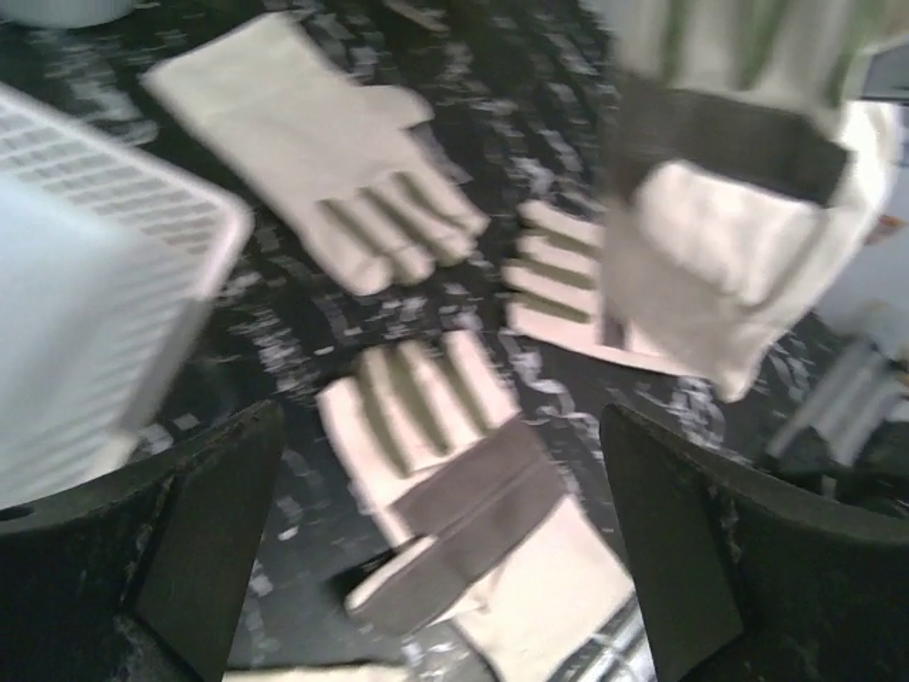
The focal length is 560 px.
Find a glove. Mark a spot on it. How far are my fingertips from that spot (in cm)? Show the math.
Where the fingertips would meet: at (440, 416), depth: about 14.9 cm
Glove: at (320, 142), depth: about 44.8 cm
Forward = object depth - fingertip depth = 44.8 - 14.9 = 29.9 cm
Right of the fingertips: about -9.9 cm
Down from the fingertips: about -18.3 cm
Straight-line distance = sqrt(forward^2 + right^2 + down^2) = sqrt(29.9^2 + (-9.9)^2 + (-18.3)^2) = 36.4 cm
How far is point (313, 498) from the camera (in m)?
0.36
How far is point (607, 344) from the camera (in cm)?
49.9
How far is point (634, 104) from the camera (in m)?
0.27
